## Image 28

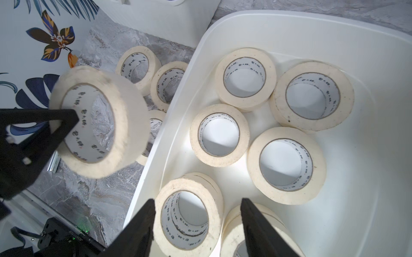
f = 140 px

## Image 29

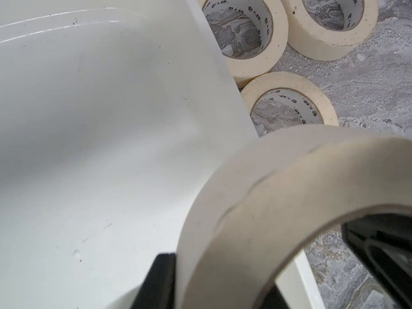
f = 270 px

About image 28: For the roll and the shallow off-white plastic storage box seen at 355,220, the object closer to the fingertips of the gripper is the roll.
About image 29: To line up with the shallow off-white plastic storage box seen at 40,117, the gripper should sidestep left.
